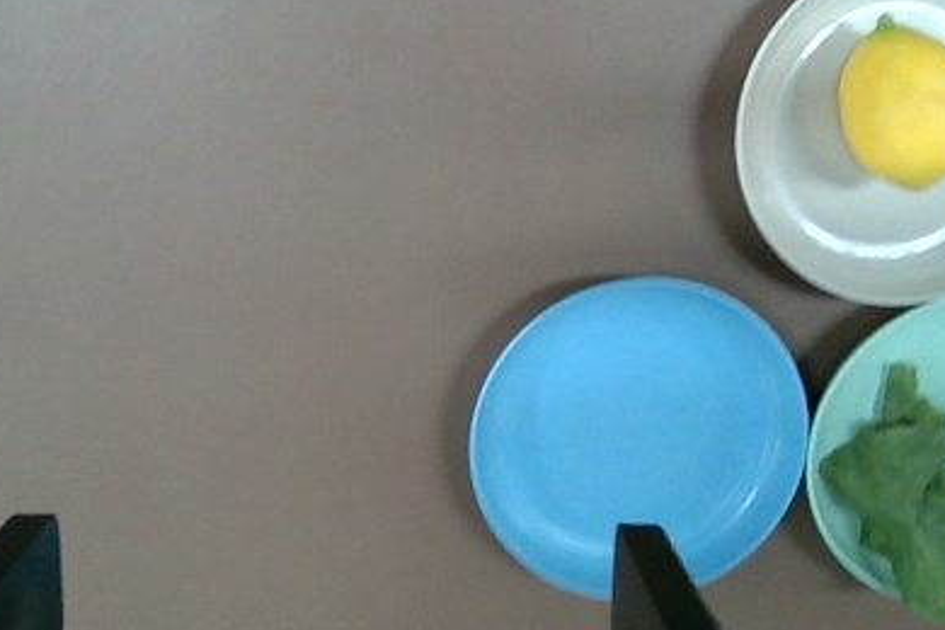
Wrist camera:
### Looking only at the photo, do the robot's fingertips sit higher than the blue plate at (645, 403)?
No.

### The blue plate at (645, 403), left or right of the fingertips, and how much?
15.6cm right.

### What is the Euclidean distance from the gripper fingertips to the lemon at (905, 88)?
42.7cm.

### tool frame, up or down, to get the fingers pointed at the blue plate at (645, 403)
Down.

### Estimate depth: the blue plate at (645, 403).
55.5cm.

